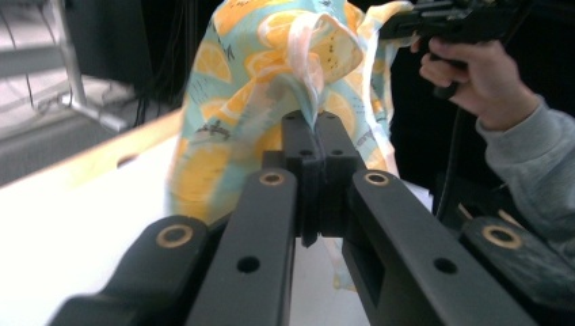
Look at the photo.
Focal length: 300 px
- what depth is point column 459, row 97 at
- 0.341 m
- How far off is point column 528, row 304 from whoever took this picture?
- 0.050 m
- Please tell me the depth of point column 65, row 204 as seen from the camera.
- 0.399 m
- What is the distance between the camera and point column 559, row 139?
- 0.317 m
